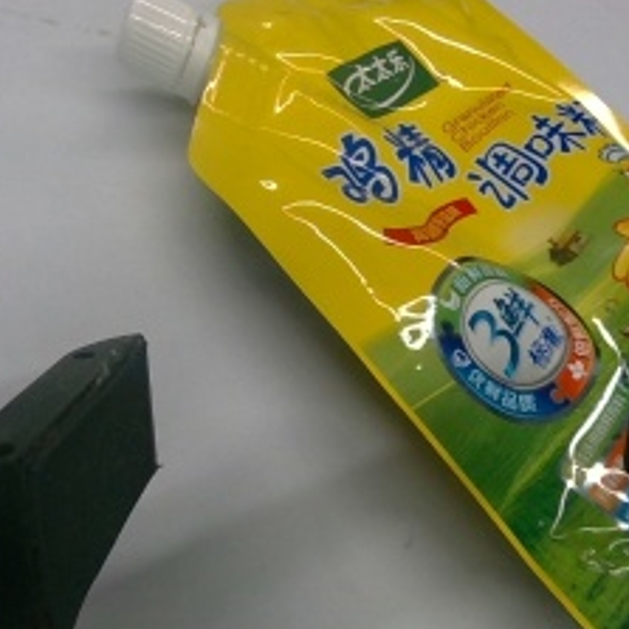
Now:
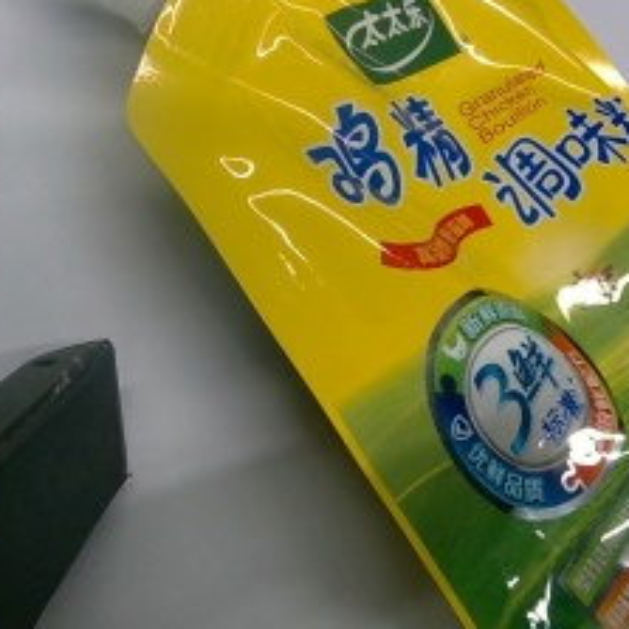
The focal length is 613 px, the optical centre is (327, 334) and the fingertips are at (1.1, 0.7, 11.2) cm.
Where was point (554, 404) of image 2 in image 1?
[537, 337]
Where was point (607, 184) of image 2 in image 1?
[570, 169]
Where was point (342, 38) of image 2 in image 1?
[342, 87]
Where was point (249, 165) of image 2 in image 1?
[279, 184]
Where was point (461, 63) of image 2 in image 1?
[440, 93]
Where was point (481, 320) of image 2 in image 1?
[469, 278]
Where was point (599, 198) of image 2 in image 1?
[564, 180]
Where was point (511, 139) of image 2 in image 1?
[487, 145]
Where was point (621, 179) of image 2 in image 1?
[582, 163]
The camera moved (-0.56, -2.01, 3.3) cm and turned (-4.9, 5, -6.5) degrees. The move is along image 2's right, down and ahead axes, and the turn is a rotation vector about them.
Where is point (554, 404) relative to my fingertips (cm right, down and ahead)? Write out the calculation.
Same point in image 1: (537, 337)
Lens distortion: small
Corrected for the turn = (537, 337) rotated by (4.9, -5, 6.5) degrees = (480, 305)
Shift in y = 305 − 404 = -99 px
Pixels from centre = 305 − 334 = -29 px
Depth = (focal length × move down − pixels from centre × move ahead) / shift = (613 × (-2.01) − (-29) × 3.3) / (-99) = (-1232.13 − (-95.7)) / (-99) = -1136.43 / (-99) = 11.5 cm
Right of the camera = (x − centre x) × depth / focal length = (554 − 327) × 11.5 / 613 = 4.3 cm
Down from the camera = (y − centre y) × depth / focal length = (404 − 334) × 11.5 / 613 = 1.3 cm
From the fingertips = (right, down, depth) − fingertips = (4.3, 1.3, 11.5) − (1.1, 0.7, 11.2) = (3.2, 0.6, 0.3) cm
Would the fingertips close on that exact spot? maybe
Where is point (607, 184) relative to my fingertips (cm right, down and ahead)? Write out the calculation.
Same point in image 1: (570, 169)
Lens distortion: small
Corrected for the turn = (570, 169) rotated by (4.9, -5, 6.5) degrees = (535, 143)
Shift in x = 535 − 607 = -72 px
Pixels from centre = 535 − 327 = 208 px
Depth = (focal length × move right − pixels from centre × move ahead) / shift = (613 × (-0.56) − 208 × 3.3) / (-72) = (-343.28 − 686.4) / (-72) = -1029.68 / (-72) = 14.3 cm
Right of the camera = (x − centre x) × depth / focal length = (607 − 327) × 14.3 / 613 = 6.5 cm
Down from the camera = (y − centre y) × depth / focal length = (184 − 334) × 14.3 / 613 = -3.5 cm
From the fingertips = (right, down, depth) − fingertips = (6.5, -3.5, 14.3) − (1.1, 0.7, 11.2) = (5.4, -4.2, 3.1) cm
Would the fingertips close on that exact spot? no
